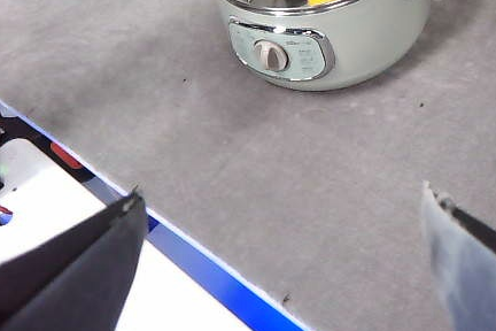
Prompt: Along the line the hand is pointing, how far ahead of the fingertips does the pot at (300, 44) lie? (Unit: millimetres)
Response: 390 millimetres

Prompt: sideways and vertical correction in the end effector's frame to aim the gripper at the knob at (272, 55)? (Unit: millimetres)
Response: left 20 millimetres, down 70 millimetres

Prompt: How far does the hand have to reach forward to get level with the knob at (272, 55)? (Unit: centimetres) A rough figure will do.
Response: 40 centimetres

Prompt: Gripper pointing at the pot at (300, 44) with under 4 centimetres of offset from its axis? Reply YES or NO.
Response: NO

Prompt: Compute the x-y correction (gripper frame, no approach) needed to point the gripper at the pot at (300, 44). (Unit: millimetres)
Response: right 7 millimetres, down 56 millimetres

